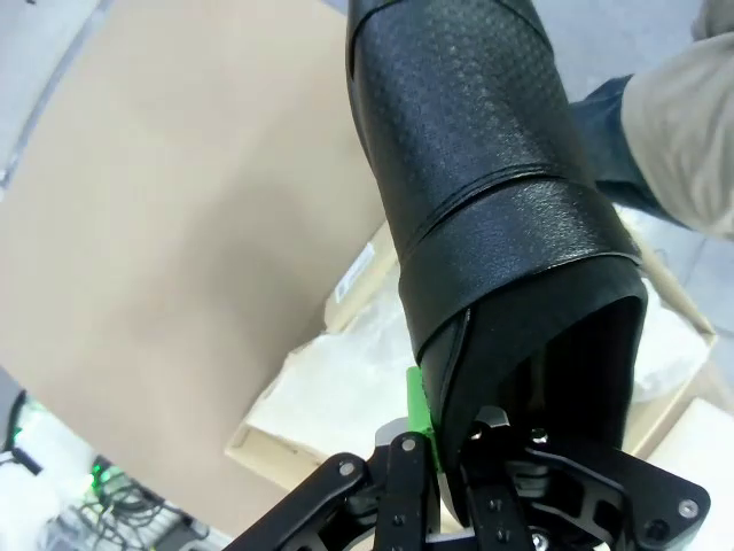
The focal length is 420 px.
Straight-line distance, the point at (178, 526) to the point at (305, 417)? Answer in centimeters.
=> My estimate is 47.2 centimetres.
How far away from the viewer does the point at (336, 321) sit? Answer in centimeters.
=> About 29.5 centimetres from the camera.
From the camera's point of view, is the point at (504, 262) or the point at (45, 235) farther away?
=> My answer is the point at (45, 235).
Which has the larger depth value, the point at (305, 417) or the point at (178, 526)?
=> It's the point at (178, 526).
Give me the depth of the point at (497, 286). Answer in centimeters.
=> Roughly 8.8 centimetres from the viewpoint.
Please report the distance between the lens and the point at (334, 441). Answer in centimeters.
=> 38.0 centimetres, roughly.
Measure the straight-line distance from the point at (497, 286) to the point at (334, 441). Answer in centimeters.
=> Around 33.5 centimetres, point to point.
